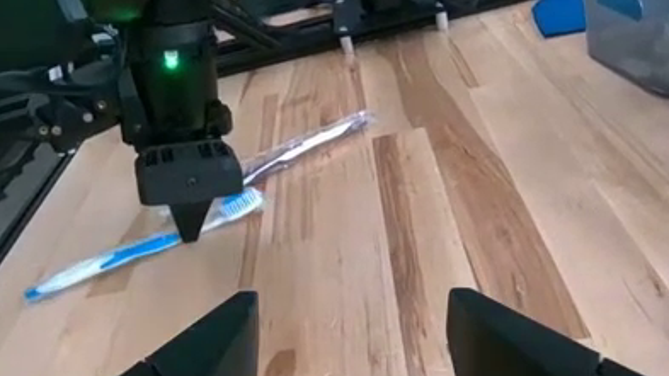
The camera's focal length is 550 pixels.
i need the depth for the spot at (118, 303)
Options: 4 inches | 8 inches | 2 inches | 14 inches
14 inches
The spot at (155, 118) or the spot at (278, 75), which one's closer?
Options: the spot at (155, 118) | the spot at (278, 75)
the spot at (155, 118)
Please report the distance between the lens and the spot at (162, 283).
Options: 28 inches | 7 inches | 14 inches | 54 inches
14 inches
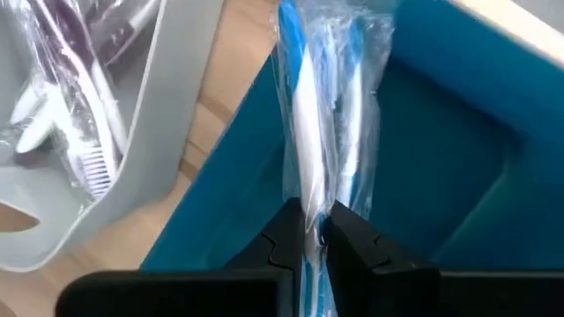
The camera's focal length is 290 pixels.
i need the depth for the spot at (14, 147)
Options: 7 inches | 13 inches
7 inches
The spot at (273, 210) or the spot at (503, 208), which one's closer?
Options: the spot at (273, 210) | the spot at (503, 208)
the spot at (503, 208)
Please report the distance between the lens and the spot at (55, 208).
Options: 11 inches | 6 inches
6 inches
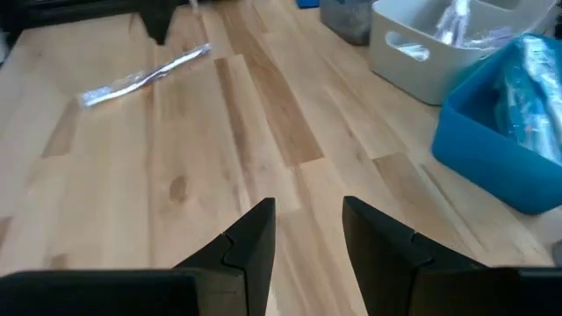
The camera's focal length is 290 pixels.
i need the depth for the spot at (390, 243)
No need to be exact.
3 inches
The spot at (134, 303) or the spot at (275, 280), which one's closer?
Options: the spot at (275, 280) | the spot at (134, 303)
the spot at (134, 303)
Please report the distance between the lens and the spot at (201, 32).
Options: 11 inches | 32 inches | 19 inches | 54 inches
19 inches
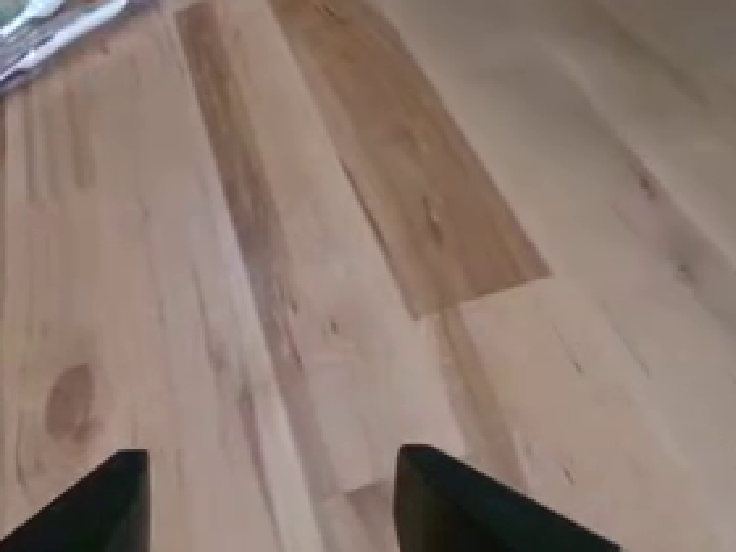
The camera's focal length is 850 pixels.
i need the depth for the spot at (382, 64)
Options: 7 inches | 58 inches | 14 inches | 28 inches
14 inches
The spot at (214, 38) or the spot at (19, 340), which one's closer?
Options: the spot at (19, 340) | the spot at (214, 38)
the spot at (19, 340)
Please report the distance between the lens and the spot at (172, 340).
Options: 5 inches | 21 inches | 11 inches
11 inches
